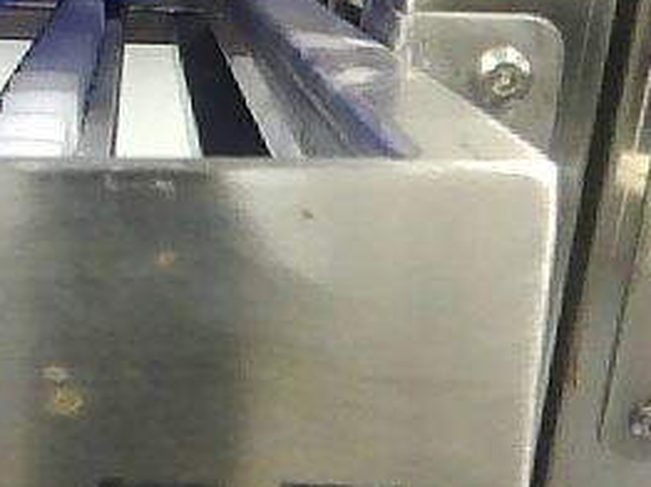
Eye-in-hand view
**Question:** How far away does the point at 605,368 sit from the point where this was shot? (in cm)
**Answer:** 34.0

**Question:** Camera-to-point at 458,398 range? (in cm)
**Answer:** 18.2

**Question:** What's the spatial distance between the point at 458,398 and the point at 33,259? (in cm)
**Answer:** 6.5

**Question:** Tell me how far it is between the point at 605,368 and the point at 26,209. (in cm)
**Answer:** 21.5

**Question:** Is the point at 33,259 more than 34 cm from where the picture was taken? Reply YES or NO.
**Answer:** NO

